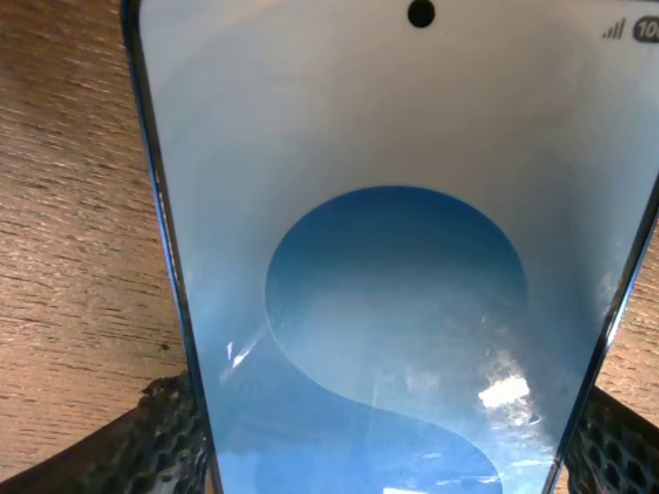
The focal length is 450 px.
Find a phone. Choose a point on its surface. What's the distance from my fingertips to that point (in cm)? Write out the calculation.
Where the fingertips would meet: at (390, 405), depth: about 9.5 cm
Phone: at (413, 150), depth: about 6.1 cm
Ahead = object depth - fingertip depth = 6.1 - 9.5 = -3.4 cm
Right of the fingertips: about 0.4 cm
Down from the fingertips: about -4.7 cm
Straight-line distance = sqrt(ahead^2 + right^2 + down^2) = sqrt((-3.4)^2 + 0.4^2 + (-4.7)^2) = 5.8 cm
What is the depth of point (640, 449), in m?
0.069
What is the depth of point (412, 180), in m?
0.063
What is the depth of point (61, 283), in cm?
8.4
